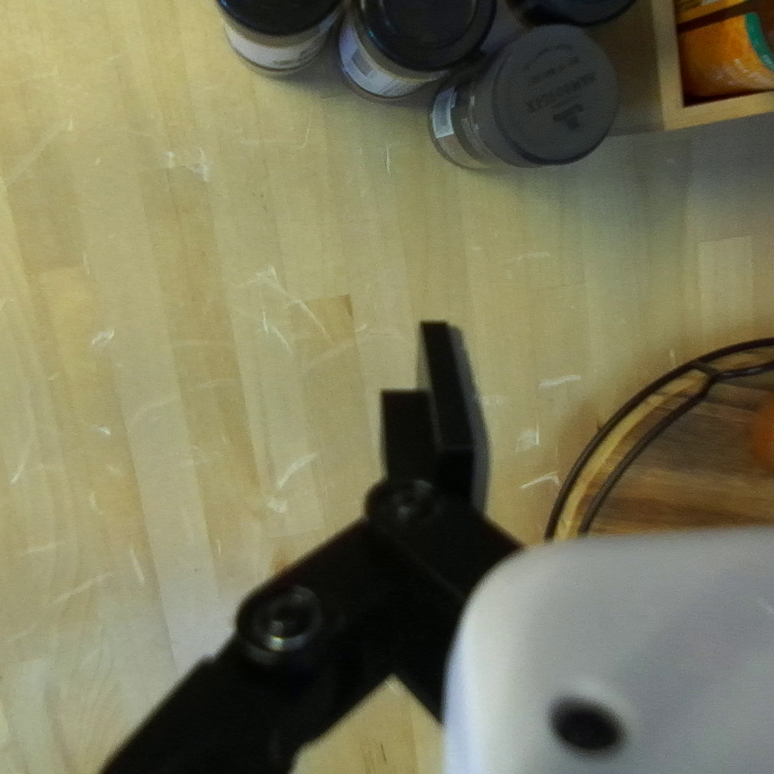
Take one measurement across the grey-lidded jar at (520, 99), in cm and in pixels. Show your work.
Real span ~ 4.0 cm
Edges: (494, 56), (560, 164)
Span in pixels = sqrt((560 - 494)**2 + (164 - 56)**2) = 127 px
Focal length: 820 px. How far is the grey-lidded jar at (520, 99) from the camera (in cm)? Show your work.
Depth = focal length * real span / span in pixels = 820 * 4.0 / 127 = 25.8 cm
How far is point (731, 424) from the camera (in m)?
0.38
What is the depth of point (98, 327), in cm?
37.1
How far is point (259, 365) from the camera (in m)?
0.38
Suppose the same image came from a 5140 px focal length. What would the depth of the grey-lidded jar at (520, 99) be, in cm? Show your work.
Depth = focal length * real span / span in pixels = 5140 * 4.0 / 127 = 161.9 cm
